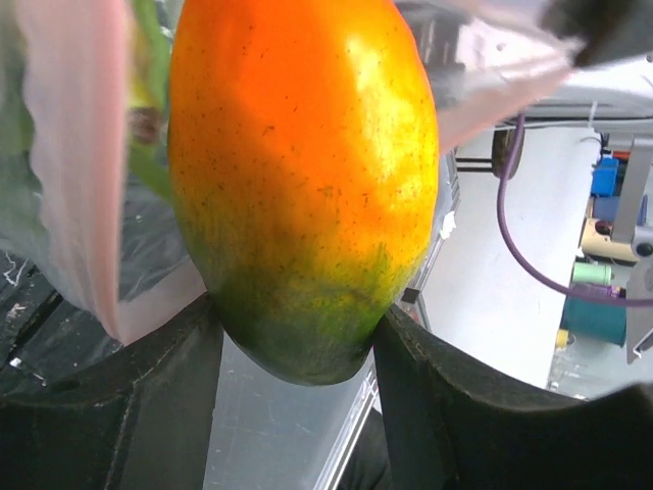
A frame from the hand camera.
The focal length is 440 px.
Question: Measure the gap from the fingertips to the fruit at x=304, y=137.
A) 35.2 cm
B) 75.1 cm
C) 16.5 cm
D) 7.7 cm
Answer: D) 7.7 cm

